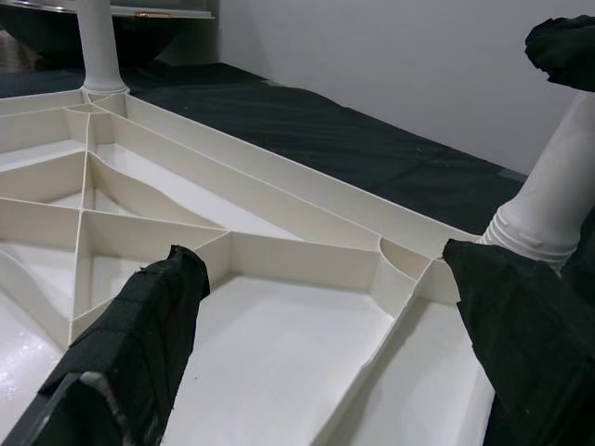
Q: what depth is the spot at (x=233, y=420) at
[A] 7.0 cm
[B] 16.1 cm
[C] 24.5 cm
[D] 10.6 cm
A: B
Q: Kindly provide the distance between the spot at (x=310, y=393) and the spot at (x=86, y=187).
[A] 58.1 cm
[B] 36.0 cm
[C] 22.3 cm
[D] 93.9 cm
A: C
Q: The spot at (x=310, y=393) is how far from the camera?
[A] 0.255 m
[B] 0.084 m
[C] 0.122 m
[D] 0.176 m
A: D
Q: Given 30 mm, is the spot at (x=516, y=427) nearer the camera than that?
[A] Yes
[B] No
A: B
